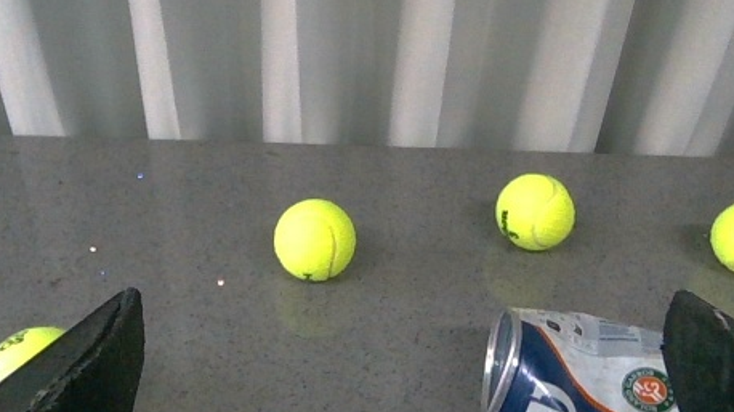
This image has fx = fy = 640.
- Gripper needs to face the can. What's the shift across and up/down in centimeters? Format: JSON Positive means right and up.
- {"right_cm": 12.9, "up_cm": -20.8}
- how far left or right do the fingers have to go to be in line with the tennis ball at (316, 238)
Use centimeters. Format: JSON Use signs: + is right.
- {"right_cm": -2.6}
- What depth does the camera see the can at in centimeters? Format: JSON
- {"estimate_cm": 36.1}
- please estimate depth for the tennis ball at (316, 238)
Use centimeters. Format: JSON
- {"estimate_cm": 50.3}
